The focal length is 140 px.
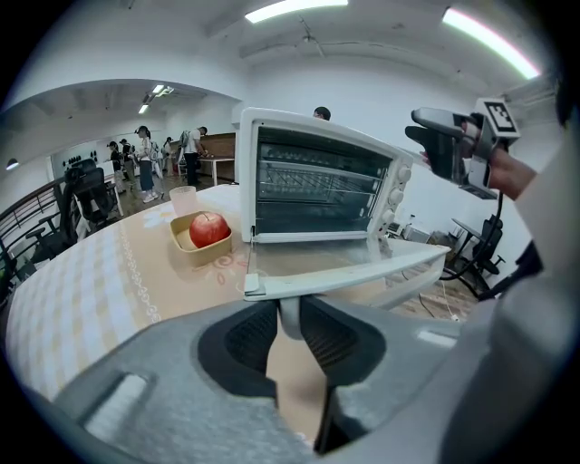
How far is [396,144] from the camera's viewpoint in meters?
1.75

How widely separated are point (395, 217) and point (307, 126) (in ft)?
9.24

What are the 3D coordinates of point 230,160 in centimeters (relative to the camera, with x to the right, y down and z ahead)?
(-166.3, -193.3, 347.6)

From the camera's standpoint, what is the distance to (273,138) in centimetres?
22.5

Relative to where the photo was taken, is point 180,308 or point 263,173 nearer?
point 180,308

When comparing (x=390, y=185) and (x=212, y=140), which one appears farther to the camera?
(x=212, y=140)

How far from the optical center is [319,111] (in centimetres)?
132.1

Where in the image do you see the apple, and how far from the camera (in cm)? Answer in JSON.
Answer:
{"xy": [207, 229], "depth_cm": 23.5}

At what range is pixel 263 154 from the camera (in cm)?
24.0

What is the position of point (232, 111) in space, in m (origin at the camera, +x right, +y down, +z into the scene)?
(-1.327, -2.738, 2.476)

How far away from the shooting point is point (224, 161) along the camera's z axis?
357.6 cm

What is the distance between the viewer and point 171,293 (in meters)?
0.18

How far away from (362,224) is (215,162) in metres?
3.54

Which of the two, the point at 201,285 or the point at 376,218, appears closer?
the point at 201,285

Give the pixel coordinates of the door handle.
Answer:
[362, 275]

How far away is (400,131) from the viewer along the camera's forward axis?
63.77 inches

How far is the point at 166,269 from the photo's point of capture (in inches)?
8.38

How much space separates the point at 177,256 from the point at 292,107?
3.16 metres

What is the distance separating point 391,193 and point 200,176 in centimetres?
532.8

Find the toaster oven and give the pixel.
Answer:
(318, 181)

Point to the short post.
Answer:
[290,313]
